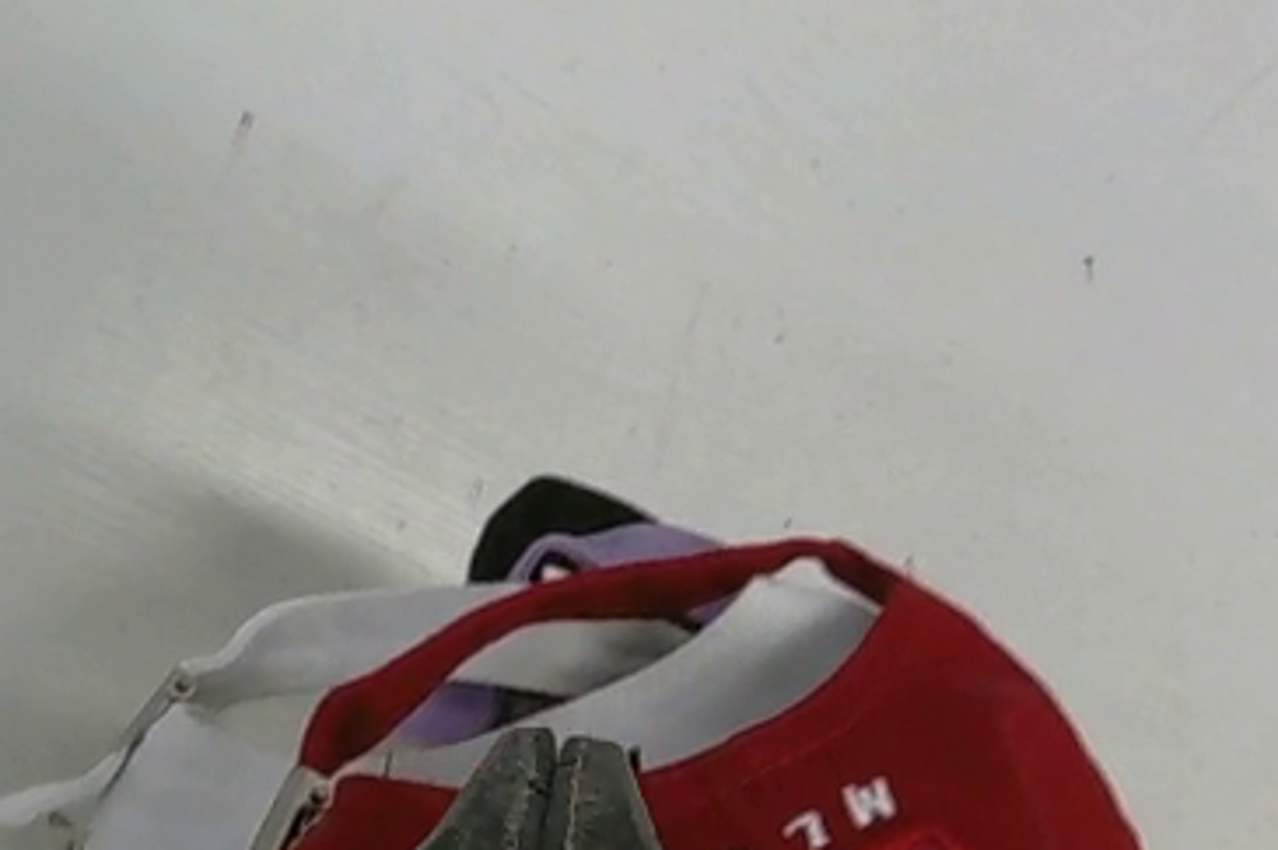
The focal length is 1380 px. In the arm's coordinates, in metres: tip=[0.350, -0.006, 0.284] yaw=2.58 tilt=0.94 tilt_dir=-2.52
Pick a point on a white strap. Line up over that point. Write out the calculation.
White strap: pixel (169, 760)
Going straight down, the gripper lands at: (387, 713)
Offset right in the picture ≈ -0.026 m
Offset up in the picture ≈ -0.010 m
Picture right, in the arm's axes = (cos(yaw), sin(yaw)) = (cos(2.58), sin(2.58)) = (-0.846, 0.533)
Picture up, in the arm's axes = (-sin(yaw), cos(yaw)) = (-0.533, -0.846)
Move = offset right × picture right + offset up × picture up = -0.026 × (-0.846, 0.533) + (-0.010) × (-0.533, -0.846) = (0.027, -0.005) m
Goal = tip + move = (0.350, -0.006) + (0.027, -0.005) = (0.377, -0.011) m
Distance to move = √(0.027² + (-0.005)²) = 0.027 m
Lined up before the move (within 0.02 m)? 0.027 ≥ 0.02, so no
